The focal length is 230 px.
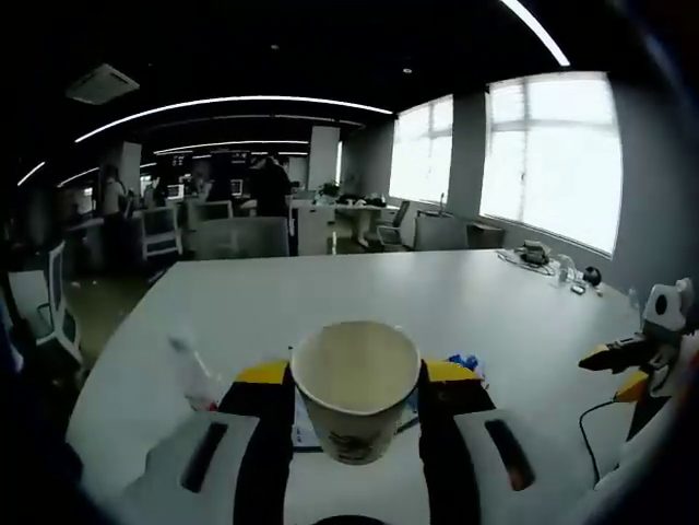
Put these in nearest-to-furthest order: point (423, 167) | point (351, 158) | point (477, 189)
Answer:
point (477, 189)
point (423, 167)
point (351, 158)

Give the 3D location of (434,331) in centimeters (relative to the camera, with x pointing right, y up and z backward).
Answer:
(18.5, -17.0, -50.8)

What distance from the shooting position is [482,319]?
55.8 centimetres

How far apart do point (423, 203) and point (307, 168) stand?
130.53 inches

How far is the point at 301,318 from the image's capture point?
20.88 inches

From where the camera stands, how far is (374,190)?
16.749 feet

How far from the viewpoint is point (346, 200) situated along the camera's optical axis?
3.516m

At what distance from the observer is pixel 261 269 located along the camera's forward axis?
2.593ft

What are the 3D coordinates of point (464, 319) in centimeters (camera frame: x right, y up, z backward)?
(29.2, -16.0, -55.9)

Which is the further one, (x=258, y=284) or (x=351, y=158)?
(x=351, y=158)

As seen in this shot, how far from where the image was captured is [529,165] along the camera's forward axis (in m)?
1.815

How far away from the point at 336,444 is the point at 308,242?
3145 millimetres

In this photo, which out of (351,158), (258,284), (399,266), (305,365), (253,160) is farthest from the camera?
(351,158)

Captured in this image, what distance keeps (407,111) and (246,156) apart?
9.886ft

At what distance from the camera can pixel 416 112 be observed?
3496 mm

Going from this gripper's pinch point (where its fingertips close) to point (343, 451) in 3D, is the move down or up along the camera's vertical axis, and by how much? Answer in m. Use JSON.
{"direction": "down", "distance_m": 0.049}

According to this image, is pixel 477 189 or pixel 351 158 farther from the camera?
pixel 351 158

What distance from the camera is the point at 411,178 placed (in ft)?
12.714

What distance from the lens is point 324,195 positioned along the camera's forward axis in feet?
11.915

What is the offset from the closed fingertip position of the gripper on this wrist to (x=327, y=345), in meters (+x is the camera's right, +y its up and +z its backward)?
(-0.013, 0.006, 0.009)

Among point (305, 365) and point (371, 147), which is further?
point (371, 147)

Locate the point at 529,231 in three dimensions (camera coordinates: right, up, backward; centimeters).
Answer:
(180.5, 30.1, -190.6)

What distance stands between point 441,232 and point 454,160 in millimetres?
1950

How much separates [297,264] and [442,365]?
822mm

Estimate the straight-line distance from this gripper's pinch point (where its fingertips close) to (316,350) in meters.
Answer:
0.023

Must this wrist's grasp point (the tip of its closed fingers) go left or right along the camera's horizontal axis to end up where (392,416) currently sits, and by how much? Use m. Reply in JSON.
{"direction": "right", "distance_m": 0.019}

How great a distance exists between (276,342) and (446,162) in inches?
135.47
